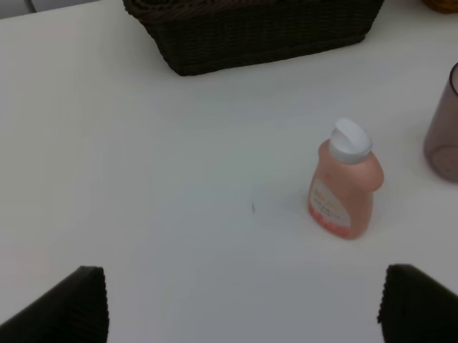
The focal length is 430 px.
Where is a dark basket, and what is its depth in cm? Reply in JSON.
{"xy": [250, 32], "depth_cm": 45.5}
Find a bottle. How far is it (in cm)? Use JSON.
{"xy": [343, 190], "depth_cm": 31.9}
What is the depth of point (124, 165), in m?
0.425
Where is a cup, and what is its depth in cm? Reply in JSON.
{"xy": [444, 128], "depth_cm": 35.8}
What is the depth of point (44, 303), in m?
0.097
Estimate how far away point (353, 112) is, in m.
0.456
